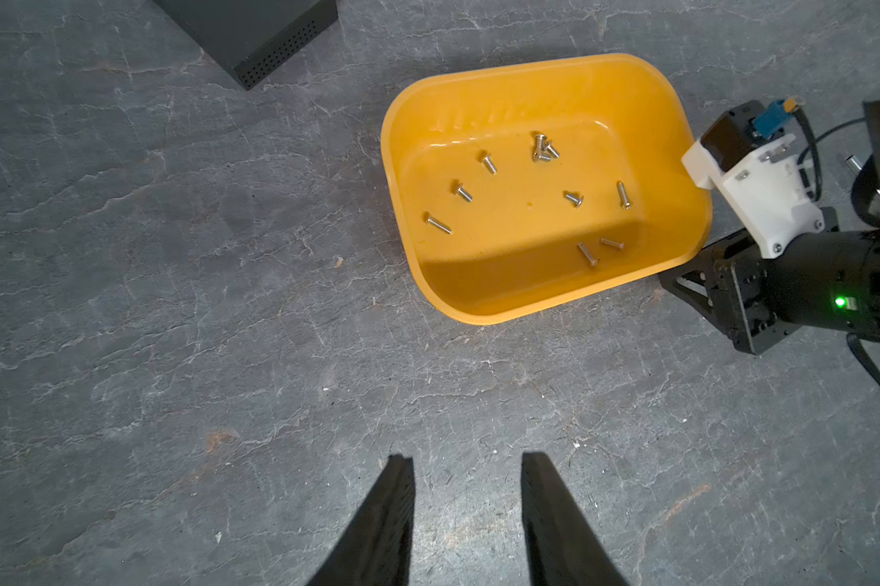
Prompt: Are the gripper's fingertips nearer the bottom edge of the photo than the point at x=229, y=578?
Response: No.

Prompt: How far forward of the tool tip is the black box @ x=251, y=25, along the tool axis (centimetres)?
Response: Around 24.4 cm.

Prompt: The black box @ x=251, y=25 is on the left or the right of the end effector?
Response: Left.

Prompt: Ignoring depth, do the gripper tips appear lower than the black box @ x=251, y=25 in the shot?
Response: Yes.

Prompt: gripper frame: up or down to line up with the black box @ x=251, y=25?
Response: Up.

